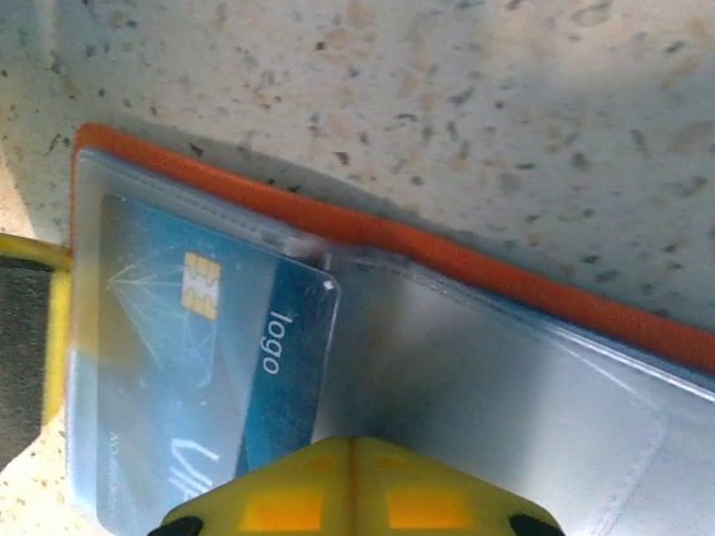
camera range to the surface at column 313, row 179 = 0.088 meters
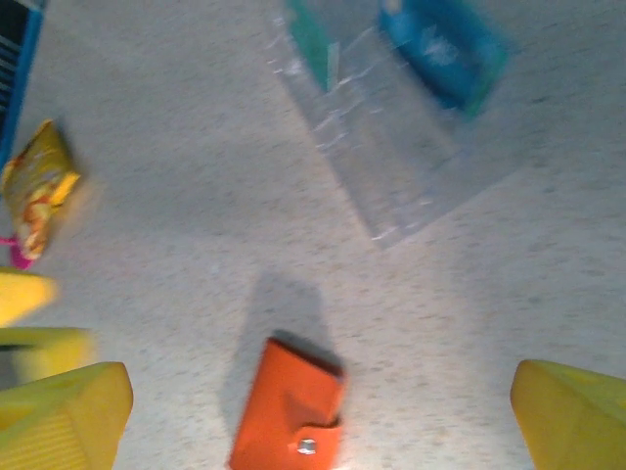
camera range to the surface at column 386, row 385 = 0.260 meters
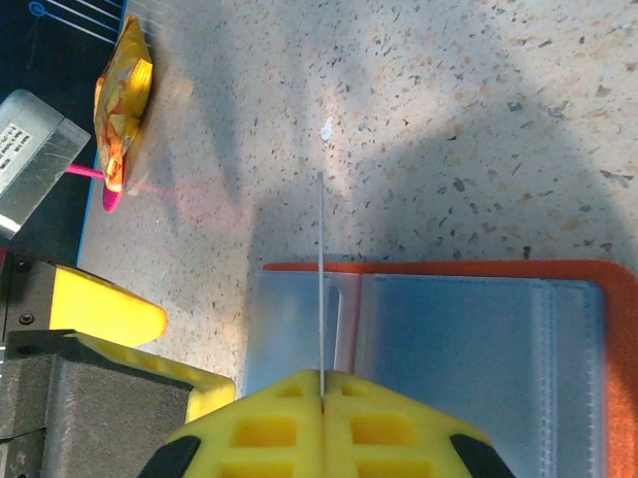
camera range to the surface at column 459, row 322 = 0.108 meters
